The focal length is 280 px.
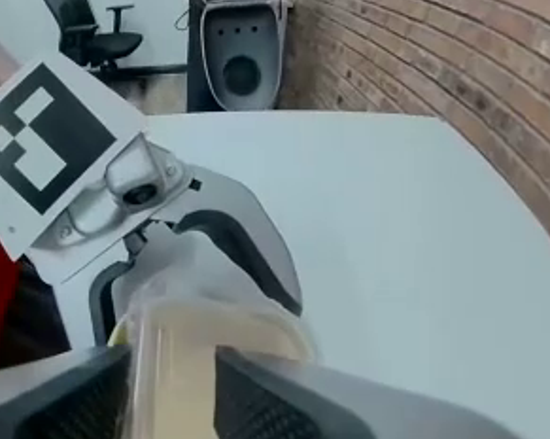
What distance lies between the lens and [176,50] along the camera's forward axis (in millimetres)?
2370

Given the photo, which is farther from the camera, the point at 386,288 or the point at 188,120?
the point at 188,120

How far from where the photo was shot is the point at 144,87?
2.253 metres

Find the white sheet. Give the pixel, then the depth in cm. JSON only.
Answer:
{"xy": [184, 271], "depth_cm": 24.9}

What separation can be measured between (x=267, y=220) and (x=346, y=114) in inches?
15.67

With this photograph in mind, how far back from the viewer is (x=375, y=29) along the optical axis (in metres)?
0.934

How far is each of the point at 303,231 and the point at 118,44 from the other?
2.424m

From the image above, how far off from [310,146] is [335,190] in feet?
0.285

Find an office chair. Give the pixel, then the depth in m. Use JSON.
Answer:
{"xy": [84, 8], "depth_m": 1.649}

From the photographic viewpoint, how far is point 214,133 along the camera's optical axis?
397 mm

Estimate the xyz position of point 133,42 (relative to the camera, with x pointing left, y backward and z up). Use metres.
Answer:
(1.073, -1.920, 1.495)

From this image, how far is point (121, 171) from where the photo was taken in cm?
11.6

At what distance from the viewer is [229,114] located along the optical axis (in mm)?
437

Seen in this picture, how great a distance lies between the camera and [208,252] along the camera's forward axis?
10.60 inches

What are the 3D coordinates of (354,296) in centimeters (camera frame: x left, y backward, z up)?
(-7.6, -27.8, -7.1)

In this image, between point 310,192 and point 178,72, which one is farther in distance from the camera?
point 178,72

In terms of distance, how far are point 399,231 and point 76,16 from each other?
2.639 meters

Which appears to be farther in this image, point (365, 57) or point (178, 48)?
point (178, 48)

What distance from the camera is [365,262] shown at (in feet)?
1.007

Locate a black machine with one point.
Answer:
[233, 8]
